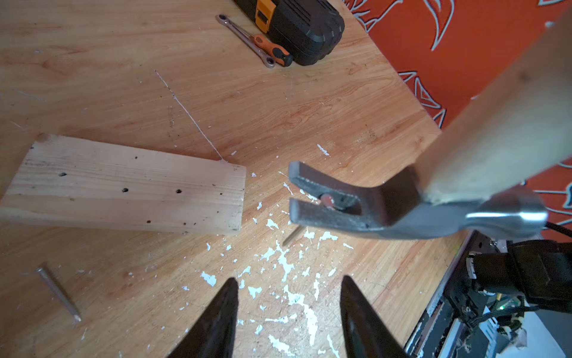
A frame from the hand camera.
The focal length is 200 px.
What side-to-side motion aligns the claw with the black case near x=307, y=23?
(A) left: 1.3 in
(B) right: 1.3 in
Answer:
B
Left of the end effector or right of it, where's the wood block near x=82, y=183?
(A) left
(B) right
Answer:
A
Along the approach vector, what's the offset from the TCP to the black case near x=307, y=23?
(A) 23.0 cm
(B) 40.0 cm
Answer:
B
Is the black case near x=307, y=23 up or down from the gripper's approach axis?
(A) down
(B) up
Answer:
B
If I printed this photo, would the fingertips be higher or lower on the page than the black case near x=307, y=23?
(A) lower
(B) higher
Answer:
A
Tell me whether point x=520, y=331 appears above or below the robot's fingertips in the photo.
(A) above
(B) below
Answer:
B
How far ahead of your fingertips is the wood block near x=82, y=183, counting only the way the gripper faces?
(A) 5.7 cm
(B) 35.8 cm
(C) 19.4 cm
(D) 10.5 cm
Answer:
D
